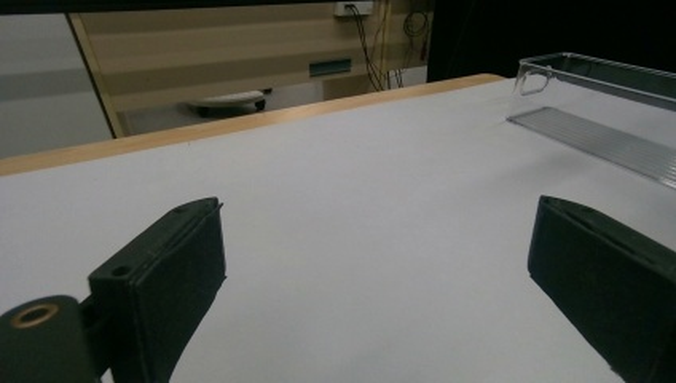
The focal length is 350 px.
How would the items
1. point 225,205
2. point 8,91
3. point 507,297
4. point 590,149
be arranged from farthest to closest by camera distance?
point 8,91
point 590,149
point 225,205
point 507,297

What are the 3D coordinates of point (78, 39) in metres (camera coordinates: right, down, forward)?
(-0.813, -0.477, 1.074)

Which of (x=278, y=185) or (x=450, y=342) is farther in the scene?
(x=278, y=185)

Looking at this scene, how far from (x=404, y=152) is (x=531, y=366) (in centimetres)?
23.3

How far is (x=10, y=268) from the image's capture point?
22.0cm

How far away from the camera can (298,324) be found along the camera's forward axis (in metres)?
0.19

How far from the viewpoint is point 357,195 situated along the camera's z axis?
0.29 meters

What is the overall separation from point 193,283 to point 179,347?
0.01 metres

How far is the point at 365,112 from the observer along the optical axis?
458 millimetres

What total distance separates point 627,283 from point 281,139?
34.7cm

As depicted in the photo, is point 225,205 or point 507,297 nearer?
point 507,297

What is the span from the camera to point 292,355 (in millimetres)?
175

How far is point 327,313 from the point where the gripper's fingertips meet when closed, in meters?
0.10

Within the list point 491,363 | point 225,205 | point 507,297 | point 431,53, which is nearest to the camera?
point 491,363

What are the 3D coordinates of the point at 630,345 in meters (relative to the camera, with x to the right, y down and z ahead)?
(0.058, 0.031, 0.068)

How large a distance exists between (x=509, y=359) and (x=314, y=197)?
0.18 m

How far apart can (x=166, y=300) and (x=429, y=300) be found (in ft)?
0.55

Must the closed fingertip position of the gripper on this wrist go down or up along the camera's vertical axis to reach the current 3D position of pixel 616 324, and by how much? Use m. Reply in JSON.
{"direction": "down", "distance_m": 0.020}

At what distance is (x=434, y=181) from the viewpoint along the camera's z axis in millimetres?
316

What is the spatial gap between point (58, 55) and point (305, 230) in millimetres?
1238

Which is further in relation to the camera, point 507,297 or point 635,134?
point 635,134

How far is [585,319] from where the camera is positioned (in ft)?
0.26

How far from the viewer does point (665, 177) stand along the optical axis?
0.31 metres

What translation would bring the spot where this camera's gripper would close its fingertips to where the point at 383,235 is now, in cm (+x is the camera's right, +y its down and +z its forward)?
(2.3, 2.4, 13.8)

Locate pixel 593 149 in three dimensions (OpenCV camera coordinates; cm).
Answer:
(26.7, -4.4, 35.9)

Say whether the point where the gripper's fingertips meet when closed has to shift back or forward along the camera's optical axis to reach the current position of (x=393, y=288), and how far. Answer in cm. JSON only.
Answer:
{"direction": "forward", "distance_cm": 9.8}

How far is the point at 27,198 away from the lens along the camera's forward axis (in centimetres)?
28.3
